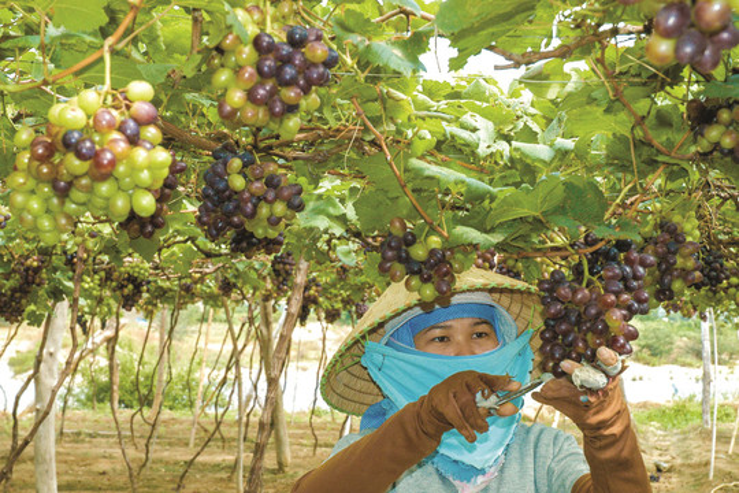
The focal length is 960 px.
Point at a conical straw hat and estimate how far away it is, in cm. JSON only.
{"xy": [394, 301], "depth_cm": 174.8}
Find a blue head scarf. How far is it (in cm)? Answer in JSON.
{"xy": [434, 369], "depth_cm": 168.5}
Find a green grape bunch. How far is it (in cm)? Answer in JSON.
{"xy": [91, 163], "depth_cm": 105.9}
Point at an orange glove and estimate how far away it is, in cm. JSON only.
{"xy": [463, 404], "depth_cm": 142.4}
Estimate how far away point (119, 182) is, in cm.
108.7
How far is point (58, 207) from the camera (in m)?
1.12
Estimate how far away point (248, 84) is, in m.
1.09
